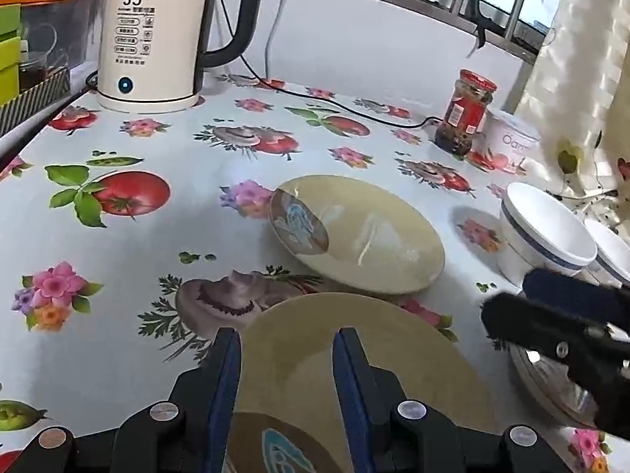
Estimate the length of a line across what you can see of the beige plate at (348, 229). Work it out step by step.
True size ≈ 14.7 cm
Edges: (273, 196), (441, 271)
Size in pixels = √((441 − 273)² + (271 − 196)²) = 184 px
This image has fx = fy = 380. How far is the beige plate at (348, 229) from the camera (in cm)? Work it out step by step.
Depth = focal length × true size / size in pixels = 380 × 14.7 / 184 = 30.4 cm
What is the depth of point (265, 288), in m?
0.25
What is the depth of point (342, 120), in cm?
55.2
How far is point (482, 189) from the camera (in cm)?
47.4
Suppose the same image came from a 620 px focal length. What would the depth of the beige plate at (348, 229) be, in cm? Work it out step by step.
Depth = focal length × true size / size in pixels = 620 × 14.7 / 184 = 49.5 cm
